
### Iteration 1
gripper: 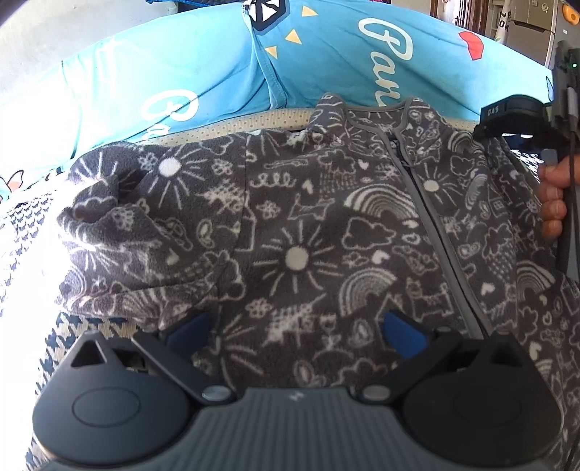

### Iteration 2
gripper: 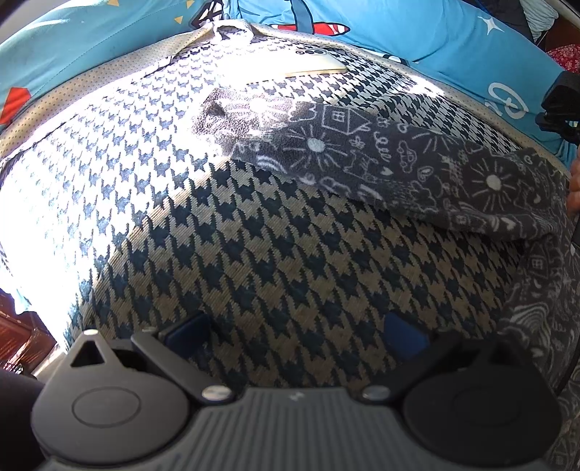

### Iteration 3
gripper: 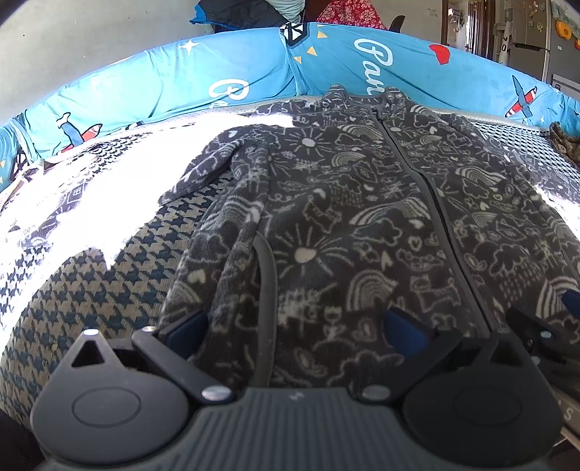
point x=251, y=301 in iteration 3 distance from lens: 145 millimetres.
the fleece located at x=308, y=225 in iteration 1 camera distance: 192 millimetres.
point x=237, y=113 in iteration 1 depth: 301 millimetres.
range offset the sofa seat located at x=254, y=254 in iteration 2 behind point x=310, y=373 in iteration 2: 31 millimetres.
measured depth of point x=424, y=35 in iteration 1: 263 millimetres.
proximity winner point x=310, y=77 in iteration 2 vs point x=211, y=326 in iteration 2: Point x=211, y=326 in iteration 2.
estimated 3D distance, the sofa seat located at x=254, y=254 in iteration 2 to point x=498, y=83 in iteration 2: 451 millimetres.
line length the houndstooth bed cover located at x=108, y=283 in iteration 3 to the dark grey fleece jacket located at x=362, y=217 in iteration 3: 211 millimetres.
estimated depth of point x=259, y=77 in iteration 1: 277 millimetres.
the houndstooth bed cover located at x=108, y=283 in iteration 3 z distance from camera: 176 millimetres.
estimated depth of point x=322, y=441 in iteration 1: 45 millimetres.
